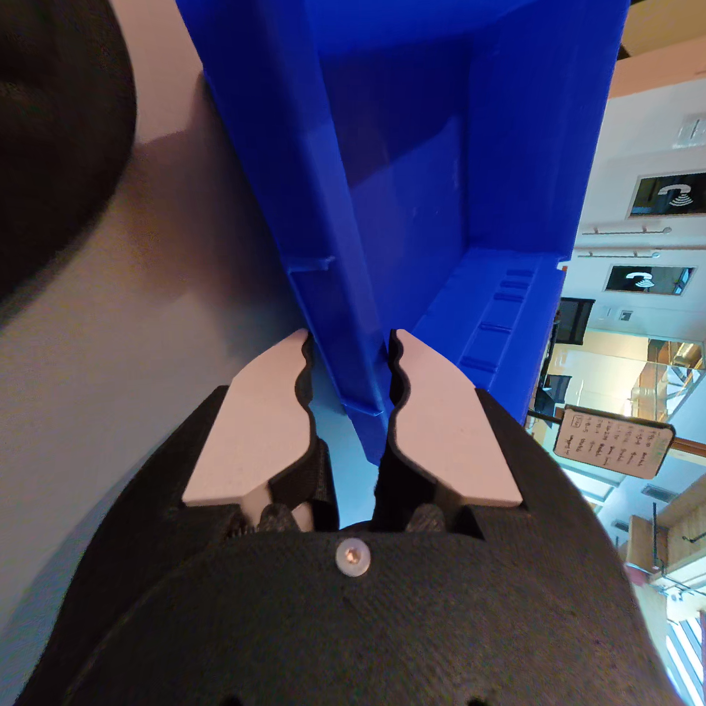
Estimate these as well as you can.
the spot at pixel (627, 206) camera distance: 354.8 cm
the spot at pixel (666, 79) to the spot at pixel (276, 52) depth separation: 284.7 cm
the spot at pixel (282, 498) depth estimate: 6.8 cm
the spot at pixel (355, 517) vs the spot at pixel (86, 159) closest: the spot at pixel (86, 159)
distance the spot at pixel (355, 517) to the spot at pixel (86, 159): 27.4 cm
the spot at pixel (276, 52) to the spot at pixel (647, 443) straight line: 157.1 cm
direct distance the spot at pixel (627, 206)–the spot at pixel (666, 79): 114.3 cm
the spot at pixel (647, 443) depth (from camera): 110.0 cm
